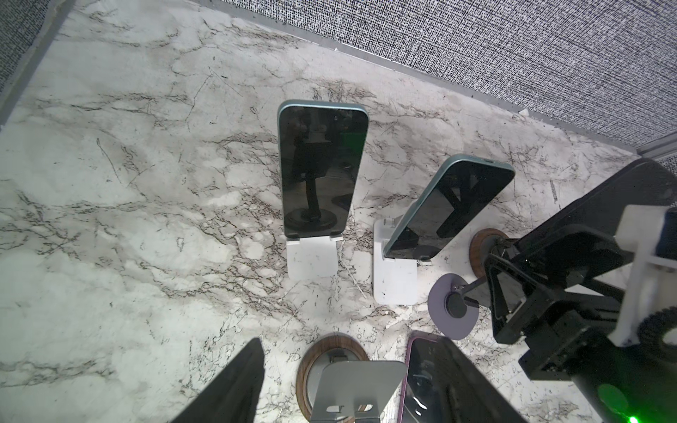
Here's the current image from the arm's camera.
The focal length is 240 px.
If this photo were rotated 180 degrees, would the phone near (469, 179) end up left of centre?
[A] no [B] yes
[B] yes
As the camera sees it, are both 'the gripper isn't right of the phone' and 'the phone isn't left of the gripper' true?
[A] no [B] yes
[B] yes
